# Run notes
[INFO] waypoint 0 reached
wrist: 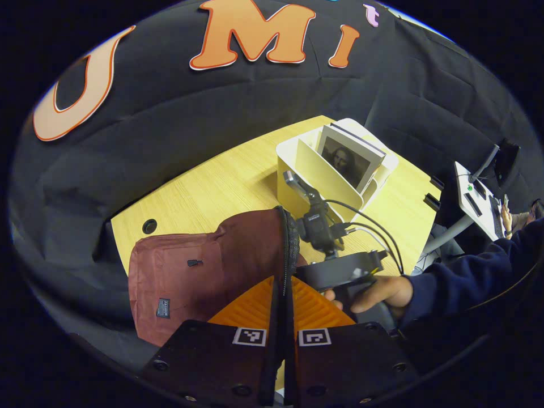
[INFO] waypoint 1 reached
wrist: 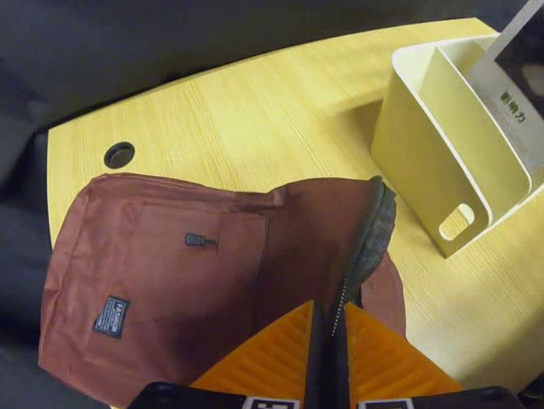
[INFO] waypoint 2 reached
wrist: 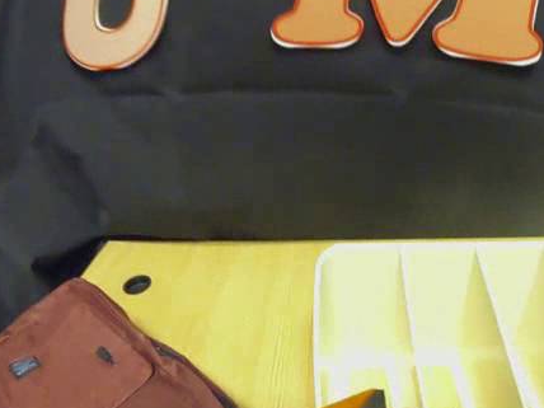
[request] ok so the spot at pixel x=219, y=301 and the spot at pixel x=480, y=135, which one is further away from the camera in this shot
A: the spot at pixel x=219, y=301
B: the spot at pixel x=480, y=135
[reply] A: the spot at pixel x=219, y=301
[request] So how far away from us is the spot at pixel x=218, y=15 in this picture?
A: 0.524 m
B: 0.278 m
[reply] A: 0.524 m
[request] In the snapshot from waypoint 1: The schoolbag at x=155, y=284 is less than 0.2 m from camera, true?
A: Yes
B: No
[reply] B: No
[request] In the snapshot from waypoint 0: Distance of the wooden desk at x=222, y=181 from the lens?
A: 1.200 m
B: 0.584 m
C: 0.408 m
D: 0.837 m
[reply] B: 0.584 m
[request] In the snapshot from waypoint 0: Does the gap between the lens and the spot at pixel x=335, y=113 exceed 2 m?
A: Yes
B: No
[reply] B: No
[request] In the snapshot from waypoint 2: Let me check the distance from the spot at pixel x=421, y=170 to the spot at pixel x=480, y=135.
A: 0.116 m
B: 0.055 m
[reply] A: 0.116 m
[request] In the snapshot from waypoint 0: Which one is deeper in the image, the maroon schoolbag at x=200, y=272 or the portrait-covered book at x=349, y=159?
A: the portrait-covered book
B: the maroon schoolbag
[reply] A: the portrait-covered book
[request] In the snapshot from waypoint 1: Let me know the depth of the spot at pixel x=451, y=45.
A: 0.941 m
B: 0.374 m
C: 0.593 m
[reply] B: 0.374 m
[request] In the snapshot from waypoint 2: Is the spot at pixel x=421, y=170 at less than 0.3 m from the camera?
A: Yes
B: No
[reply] B: No
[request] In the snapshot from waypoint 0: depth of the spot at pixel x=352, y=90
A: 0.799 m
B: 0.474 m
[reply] A: 0.799 m
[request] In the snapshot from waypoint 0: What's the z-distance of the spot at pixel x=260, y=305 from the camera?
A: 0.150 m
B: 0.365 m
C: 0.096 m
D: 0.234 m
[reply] C: 0.096 m
